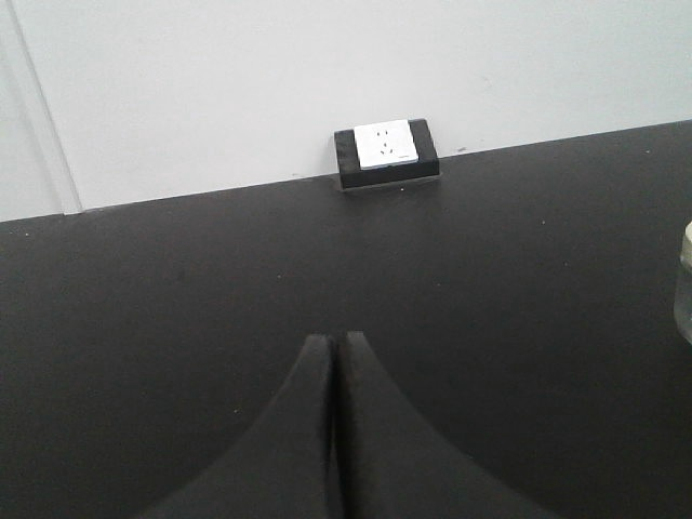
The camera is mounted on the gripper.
1. distance from fingertips to the jar? Reply in plain English. Answer "absent" if you can't see it.
About 361 mm from the jar.
